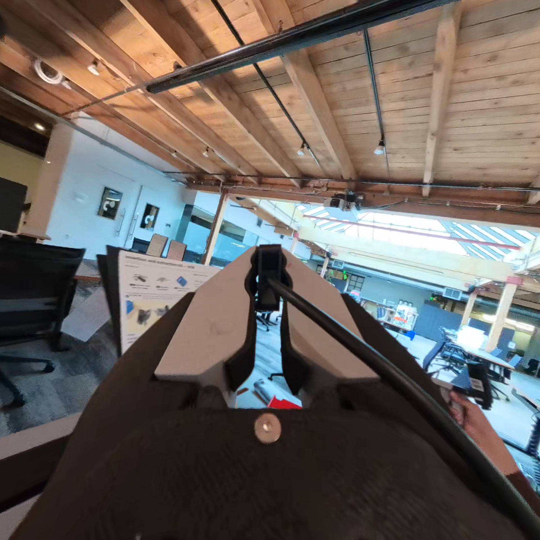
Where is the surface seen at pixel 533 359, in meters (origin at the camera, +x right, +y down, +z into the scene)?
(5.511, 1.871, 4.746)

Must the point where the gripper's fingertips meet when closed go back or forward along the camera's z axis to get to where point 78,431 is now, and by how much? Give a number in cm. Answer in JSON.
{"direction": "back", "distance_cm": 9.9}

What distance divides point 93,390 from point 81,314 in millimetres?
753

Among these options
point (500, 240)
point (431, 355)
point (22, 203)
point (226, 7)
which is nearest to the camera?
point (22, 203)

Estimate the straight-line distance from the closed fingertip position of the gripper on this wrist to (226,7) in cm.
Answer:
316.4

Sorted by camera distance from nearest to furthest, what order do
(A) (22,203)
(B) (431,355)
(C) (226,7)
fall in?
(A) (22,203)
(C) (226,7)
(B) (431,355)

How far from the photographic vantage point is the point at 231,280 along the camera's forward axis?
10.1cm

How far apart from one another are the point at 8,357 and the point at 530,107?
190.24 inches

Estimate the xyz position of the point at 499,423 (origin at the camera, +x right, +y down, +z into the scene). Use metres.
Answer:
(3.520, 2.353, 3.482)

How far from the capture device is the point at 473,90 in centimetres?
219.0

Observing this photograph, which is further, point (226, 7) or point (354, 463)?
point (226, 7)

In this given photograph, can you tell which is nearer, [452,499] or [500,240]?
[452,499]

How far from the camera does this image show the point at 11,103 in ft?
16.137

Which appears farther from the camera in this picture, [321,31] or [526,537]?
[321,31]

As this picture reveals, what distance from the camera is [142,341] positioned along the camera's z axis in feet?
0.242

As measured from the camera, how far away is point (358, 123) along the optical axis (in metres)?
3.072

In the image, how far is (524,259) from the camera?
15.735ft

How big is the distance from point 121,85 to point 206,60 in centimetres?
268.0

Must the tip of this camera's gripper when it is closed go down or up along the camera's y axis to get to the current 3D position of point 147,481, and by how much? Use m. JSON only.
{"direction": "down", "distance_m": 0.055}

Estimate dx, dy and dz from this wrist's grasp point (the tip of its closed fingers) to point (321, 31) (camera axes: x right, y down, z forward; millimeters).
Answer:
(371, -1720, 1495)

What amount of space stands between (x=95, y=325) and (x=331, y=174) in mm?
4694

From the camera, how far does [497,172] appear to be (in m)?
3.182

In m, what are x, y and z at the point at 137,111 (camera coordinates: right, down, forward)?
(-2.570, -3.066, 4.391)

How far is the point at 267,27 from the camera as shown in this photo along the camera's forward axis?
187.6 cm

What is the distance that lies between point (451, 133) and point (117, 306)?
3842mm

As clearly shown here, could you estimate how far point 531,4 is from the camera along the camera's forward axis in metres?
1.516

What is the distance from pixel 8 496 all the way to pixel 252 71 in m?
3.647
